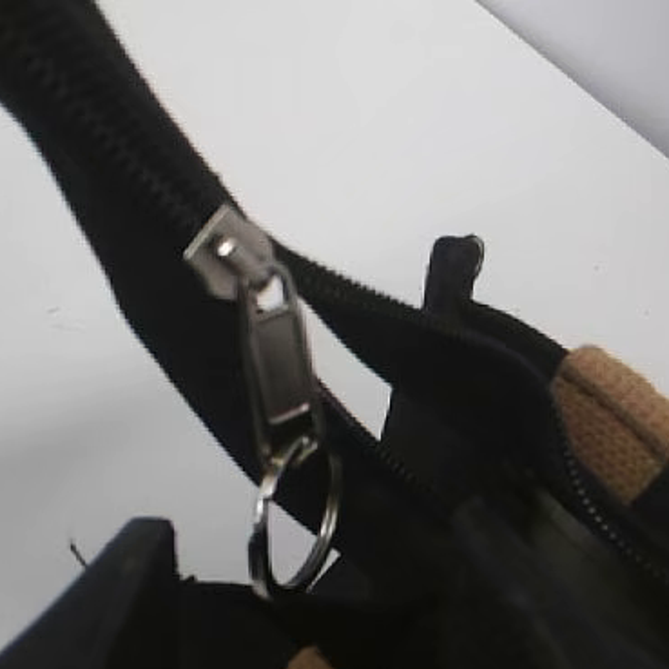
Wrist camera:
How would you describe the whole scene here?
A black fabric item with a tan woven section lies open against a plain white surface. A silver-coloured zipper slider with a long pull and a split ring hangs near the middle. The lower part of the view is mostly dark, with black shapes along the bottom edge.

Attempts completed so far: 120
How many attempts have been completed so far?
120 attempts

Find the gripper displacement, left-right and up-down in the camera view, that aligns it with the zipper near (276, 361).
Left 0.2 inches, up 1.1 inches

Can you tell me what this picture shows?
It shows a close-up of a partly open black zipper with a metal pull and a ring hanging from it, on a black and tan fabric item over a white surface.

